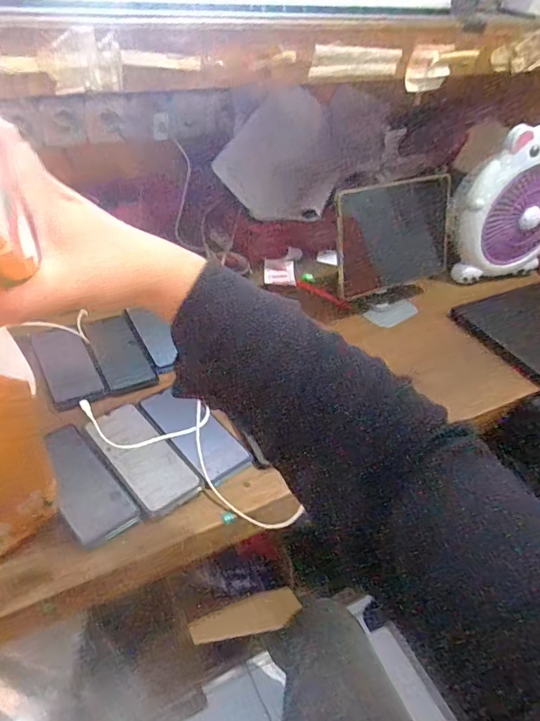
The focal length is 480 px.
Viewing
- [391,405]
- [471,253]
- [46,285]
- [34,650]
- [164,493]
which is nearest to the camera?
[46,285]

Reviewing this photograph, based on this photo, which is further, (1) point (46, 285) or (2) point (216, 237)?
(2) point (216, 237)

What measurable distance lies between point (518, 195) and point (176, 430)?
2.330 feet

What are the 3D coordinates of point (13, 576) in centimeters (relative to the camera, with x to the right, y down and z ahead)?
(-26.2, 22.1, 44.3)

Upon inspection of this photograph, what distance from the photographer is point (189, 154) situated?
0.879m

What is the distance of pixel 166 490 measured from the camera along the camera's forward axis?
53.4 cm

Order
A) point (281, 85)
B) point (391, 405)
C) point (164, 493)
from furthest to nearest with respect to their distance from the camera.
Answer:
point (281, 85), point (164, 493), point (391, 405)

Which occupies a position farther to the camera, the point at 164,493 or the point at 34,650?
the point at 34,650

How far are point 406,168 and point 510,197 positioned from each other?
0.178 meters

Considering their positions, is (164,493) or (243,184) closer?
(164,493)

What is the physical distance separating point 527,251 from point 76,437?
0.876 metres

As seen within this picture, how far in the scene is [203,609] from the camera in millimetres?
878

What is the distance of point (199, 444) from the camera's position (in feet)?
1.920

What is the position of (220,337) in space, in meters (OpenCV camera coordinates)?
(-0.051, -0.021, 0.472)

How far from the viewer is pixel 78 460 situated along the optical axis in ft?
1.762

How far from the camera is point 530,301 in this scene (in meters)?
0.856

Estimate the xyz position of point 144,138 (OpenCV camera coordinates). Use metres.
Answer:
(-0.229, -0.394, 0.863)

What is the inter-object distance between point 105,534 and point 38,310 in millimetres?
321

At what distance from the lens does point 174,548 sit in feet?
2.250

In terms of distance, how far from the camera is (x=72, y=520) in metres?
0.490

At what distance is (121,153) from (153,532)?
67.6 centimetres

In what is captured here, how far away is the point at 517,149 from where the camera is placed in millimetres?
848

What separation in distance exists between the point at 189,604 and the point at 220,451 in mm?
475
